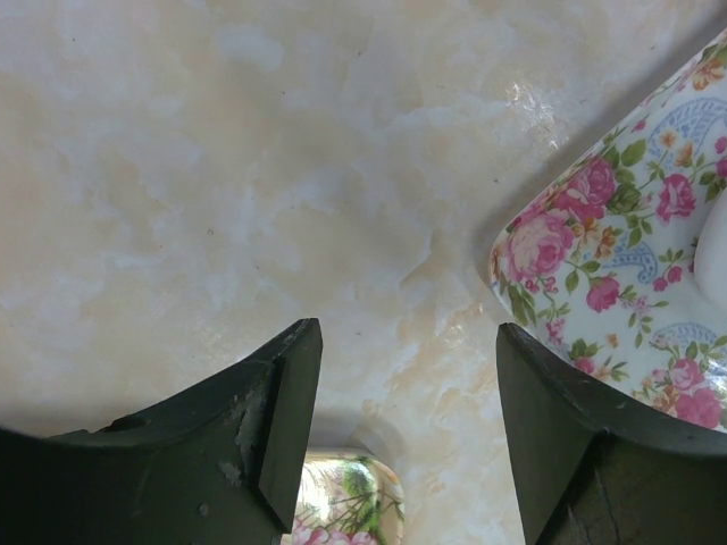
[INFO] the point at (x=676, y=147) observed depth: 19.4 centimeters
[INFO] the point at (x=494, y=124) camera depth: 19.3 centimeters
[INFO] distance from the point at (x=591, y=177) to the point at (x=494, y=124): 4.7 centimeters
[INFO] range to the point at (x=125, y=240): 20.0 centimeters
[INFO] estimated depth of the point at (x=628, y=227): 20.0 centimeters
[INFO] the point at (x=280, y=47) camera range: 18.6 centimeters
[INFO] camera-to-point at (x=591, y=177) distance: 19.7 centimeters
